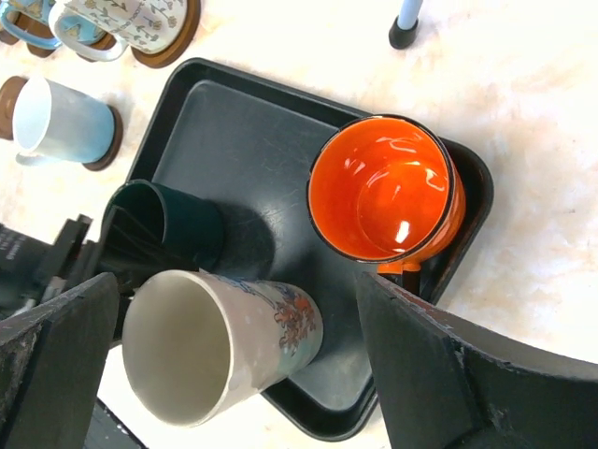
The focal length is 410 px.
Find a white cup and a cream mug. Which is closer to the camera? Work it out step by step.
White cup: pixel (257, 341), depth ≈ 23.8 cm
Cream mug: pixel (144, 22), depth ≈ 42.6 cm
Comparison: 23.8 < 42.6
Closer: white cup
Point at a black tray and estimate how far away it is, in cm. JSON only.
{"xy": [240, 130], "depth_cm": 40.8}
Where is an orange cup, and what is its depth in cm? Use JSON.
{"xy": [386, 191], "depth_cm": 31.1}
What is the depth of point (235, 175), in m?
0.405
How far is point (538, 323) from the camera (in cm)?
25.6
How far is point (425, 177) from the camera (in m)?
0.295
